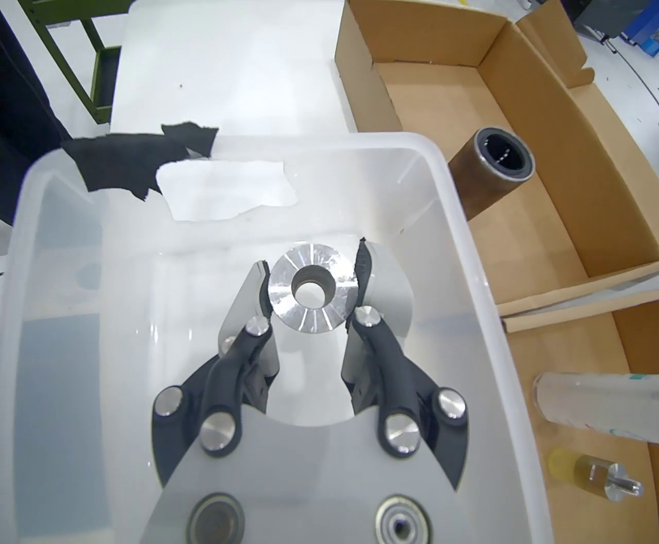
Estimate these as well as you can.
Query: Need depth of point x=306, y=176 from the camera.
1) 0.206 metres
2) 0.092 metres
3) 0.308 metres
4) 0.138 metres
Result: 4
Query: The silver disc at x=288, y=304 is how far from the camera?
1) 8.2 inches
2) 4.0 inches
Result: 2
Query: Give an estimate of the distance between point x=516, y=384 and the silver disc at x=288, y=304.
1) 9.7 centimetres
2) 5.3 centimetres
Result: 1
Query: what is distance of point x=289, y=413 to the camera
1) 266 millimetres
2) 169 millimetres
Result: 2
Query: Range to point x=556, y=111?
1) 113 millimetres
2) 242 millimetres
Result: 2
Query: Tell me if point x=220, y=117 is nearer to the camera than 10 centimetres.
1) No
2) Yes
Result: 1
